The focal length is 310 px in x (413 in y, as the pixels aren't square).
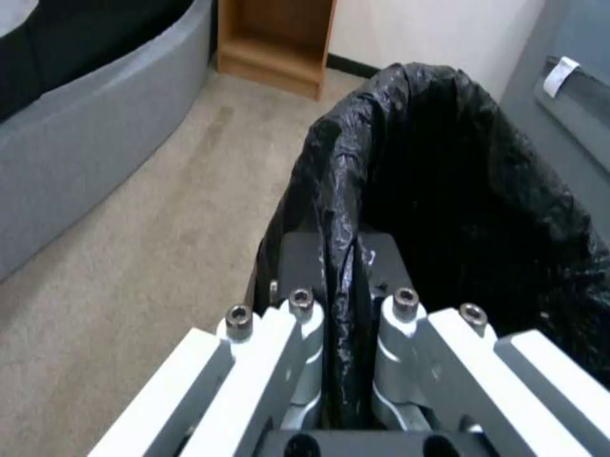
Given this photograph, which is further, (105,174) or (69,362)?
(105,174)

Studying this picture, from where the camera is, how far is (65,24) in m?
0.520

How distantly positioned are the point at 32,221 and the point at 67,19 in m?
0.265

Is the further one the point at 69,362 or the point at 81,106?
the point at 81,106

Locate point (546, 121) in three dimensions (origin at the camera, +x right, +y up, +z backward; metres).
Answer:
(0.837, 0.278, -1.079)

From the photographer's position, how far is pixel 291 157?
91.7 centimetres

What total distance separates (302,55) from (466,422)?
1.323 m

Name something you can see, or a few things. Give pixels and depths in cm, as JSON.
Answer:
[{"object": "bin", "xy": [476, 191], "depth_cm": 20.1}]

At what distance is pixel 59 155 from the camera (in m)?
0.537

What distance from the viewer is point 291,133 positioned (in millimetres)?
1003

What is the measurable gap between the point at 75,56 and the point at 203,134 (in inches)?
14.12

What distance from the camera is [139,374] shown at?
46.6 centimetres

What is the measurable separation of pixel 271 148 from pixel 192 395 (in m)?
0.891

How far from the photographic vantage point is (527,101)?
1.213 m

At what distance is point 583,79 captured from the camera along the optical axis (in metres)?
0.948

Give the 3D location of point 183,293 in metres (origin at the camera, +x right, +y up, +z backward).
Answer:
(-0.224, -0.090, -0.566)

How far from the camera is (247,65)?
115.6 cm

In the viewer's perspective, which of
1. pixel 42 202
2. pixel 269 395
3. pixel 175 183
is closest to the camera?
pixel 269 395
